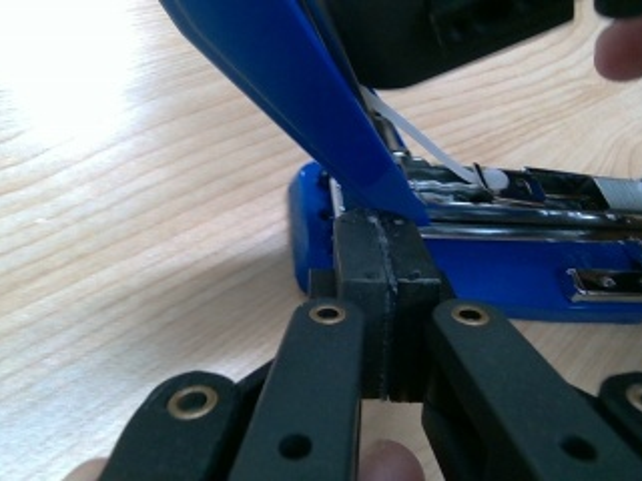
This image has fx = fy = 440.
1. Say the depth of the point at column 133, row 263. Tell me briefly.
Looks like 11.8 cm.
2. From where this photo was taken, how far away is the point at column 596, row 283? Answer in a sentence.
Its depth is about 13.7 cm.
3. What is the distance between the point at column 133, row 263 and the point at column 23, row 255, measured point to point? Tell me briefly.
Roughly 2.7 cm.
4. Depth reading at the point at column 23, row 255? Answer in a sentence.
I'd estimate 11.2 cm.
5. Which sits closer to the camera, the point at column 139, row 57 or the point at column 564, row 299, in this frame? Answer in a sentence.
The point at column 564, row 299 is closer to the camera.
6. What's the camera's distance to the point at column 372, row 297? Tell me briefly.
Around 6.2 cm.
